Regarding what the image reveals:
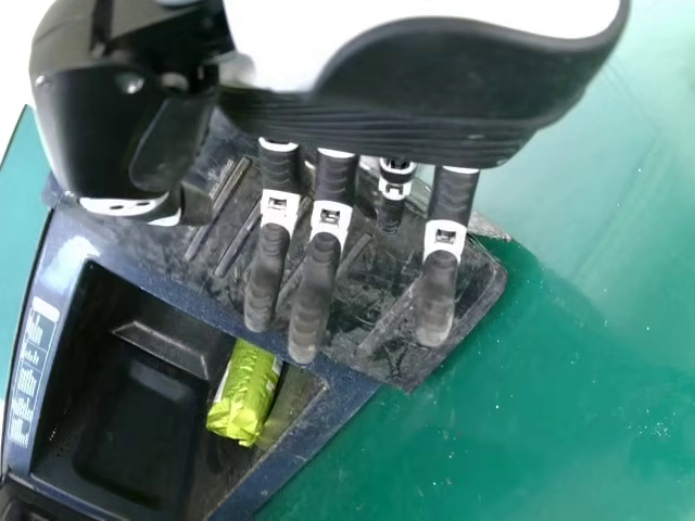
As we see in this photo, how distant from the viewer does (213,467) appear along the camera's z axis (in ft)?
1.259

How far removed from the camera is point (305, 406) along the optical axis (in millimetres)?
293

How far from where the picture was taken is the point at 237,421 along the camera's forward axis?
332 millimetres

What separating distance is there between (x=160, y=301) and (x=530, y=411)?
1.806 ft

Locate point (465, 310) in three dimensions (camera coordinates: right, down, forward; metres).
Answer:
(0.063, 0.047, 0.235)

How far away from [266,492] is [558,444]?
10.98 inches

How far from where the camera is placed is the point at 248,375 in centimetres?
36.6

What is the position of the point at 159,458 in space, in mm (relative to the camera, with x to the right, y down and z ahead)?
(-265, 294, 426)

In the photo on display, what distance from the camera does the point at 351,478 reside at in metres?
0.274

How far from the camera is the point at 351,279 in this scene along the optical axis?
22.1cm

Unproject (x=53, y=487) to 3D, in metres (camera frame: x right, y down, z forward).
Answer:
(-0.325, 0.268, 0.280)

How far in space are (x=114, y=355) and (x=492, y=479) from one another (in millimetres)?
547

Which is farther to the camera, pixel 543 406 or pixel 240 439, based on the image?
pixel 240 439

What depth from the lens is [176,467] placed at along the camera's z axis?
431 millimetres

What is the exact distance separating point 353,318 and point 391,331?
0.024 meters

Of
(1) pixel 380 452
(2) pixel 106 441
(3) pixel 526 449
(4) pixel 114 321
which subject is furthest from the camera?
(4) pixel 114 321

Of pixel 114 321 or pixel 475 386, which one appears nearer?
pixel 475 386

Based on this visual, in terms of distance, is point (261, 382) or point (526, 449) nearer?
point (526, 449)

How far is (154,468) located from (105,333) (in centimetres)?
22.2

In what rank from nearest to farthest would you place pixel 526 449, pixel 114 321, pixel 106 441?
1. pixel 526 449
2. pixel 106 441
3. pixel 114 321

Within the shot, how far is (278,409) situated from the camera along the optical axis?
337 mm

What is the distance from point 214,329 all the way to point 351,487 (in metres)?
0.402

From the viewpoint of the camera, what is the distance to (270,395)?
35.9 centimetres
